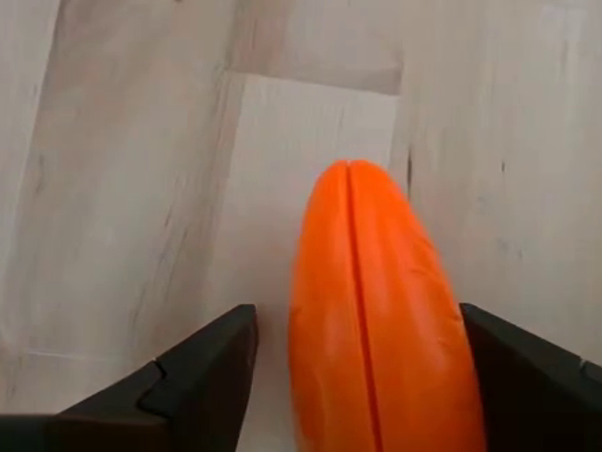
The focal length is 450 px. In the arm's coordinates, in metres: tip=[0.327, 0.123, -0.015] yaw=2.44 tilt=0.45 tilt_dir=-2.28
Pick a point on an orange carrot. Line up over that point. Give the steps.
Orange carrot: pixel (379, 340)
Where the gripper would land: (361, 322)
Gap right in the picture ≈ 0.000 m
Gap up in the picture ≈ -0.001 m
Picture right, in the arm's axes = (cos(yaw), sin(yaw)) = (cos(2.44), sin(2.44)) = (-0.764, 0.645)
Picture up, in the arm's axes = (-sin(yaw), cos(yaw)) = (-0.645, -0.764)
Move = gap right × picture right + gap up × picture up = 0.000 × (-0.764, 0.645) + (-0.001) × (-0.645, -0.764) = (0.001, 0.001) m
Goal = tip + move = (0.327, 0.123) + (0.001, 0.001) = (0.328, 0.124) m
Distance to move = √(0.001² + 0.001²) = 0.001 m
Already lined up (within 0.02 m)? 0.001 < 0.02, so yes
